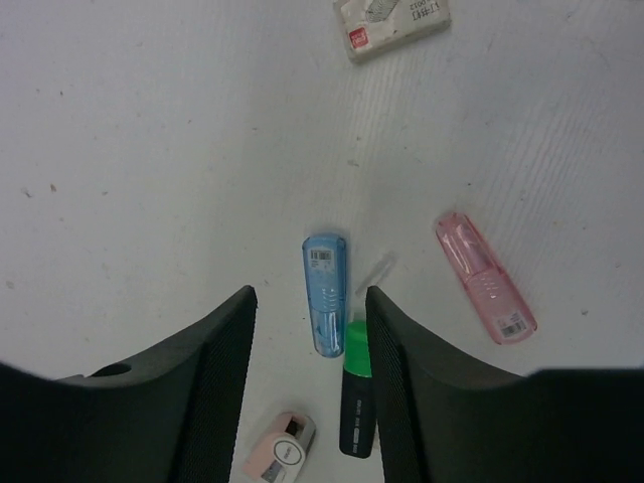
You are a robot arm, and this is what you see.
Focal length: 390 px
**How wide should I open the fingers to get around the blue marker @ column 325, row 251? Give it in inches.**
0.9 inches.

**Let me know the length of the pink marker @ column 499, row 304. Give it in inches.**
3.3 inches.

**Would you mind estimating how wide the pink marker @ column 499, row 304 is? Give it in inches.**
1.0 inches.

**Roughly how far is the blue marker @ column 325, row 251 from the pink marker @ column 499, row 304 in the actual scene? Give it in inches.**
4.2 inches.

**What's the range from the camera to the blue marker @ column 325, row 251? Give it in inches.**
9.5 inches.

